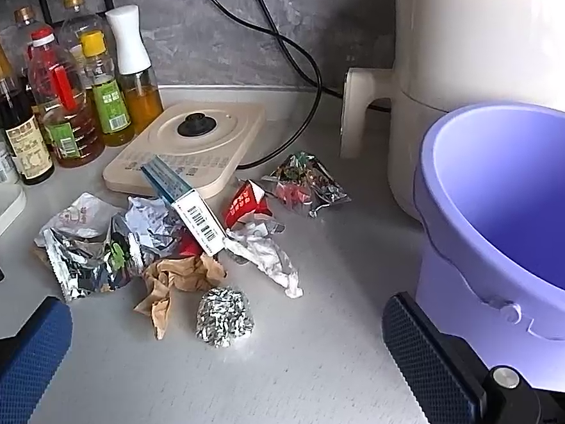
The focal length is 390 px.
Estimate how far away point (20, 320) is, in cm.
34.9
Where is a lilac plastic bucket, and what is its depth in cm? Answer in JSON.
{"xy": [558, 258], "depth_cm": 23.5}
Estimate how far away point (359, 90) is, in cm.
39.6
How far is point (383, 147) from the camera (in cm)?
50.4
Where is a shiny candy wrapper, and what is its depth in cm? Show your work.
Pixel: (223, 312)
Endpoints: (196, 316), (252, 316)
Apparent size = 252 - 196 = 56 px
Actual size ≈ 4.3 cm
Distance from the camera = focal length · actual size / apparent size = 390 · 4.3 / 56 = 29.9 cm
